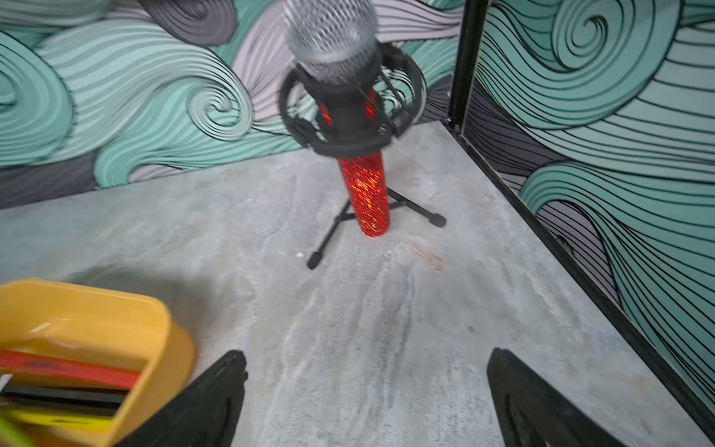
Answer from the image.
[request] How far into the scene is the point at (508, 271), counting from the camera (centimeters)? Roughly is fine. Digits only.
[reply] 31
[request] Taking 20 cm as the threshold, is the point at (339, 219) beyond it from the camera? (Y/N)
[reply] Y.
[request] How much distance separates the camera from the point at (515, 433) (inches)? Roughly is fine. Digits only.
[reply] 3
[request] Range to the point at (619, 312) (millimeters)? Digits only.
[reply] 269
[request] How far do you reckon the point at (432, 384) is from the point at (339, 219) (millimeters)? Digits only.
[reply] 218
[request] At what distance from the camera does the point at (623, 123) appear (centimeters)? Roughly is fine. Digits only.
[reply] 27
